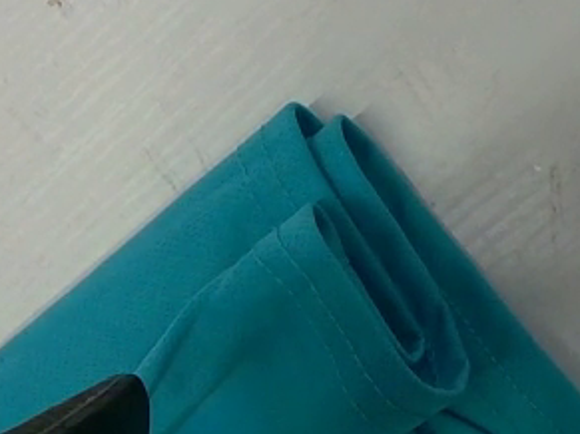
> With the spot at pixel x=389, y=353 as zero, what's the depth of the spot at pixel x=88, y=379? Round it. Don't use digits.
Four centimetres.
> With the spot at pixel x=256, y=295 as zero, what's the depth of the spot at pixel x=28, y=377? Round it. Don't use digits.
Three centimetres.
> Kindly provide the distance between the spot at pixel x=238, y=359 and the spot at pixel x=220, y=6. Round it. Don't use digits.
Nine centimetres.
> How far from the spot at pixel x=333, y=106 is the spot at pixel x=28, y=377? Round it. Don't use digits.
Eleven centimetres.
> So how far away from us is the spot at pixel x=220, y=6 in this picture? Round it. Don't use digits.
Twenty-one centimetres.
> Distance between the spot at pixel x=389, y=353 and the spot at pixel x=256, y=295 please
Round it. Don't use digits.
Three centimetres.
> Please tell me the depth of the spot at pixel x=238, y=359 as seen from the camera. Round it. Don't use digits.
Nineteen centimetres.
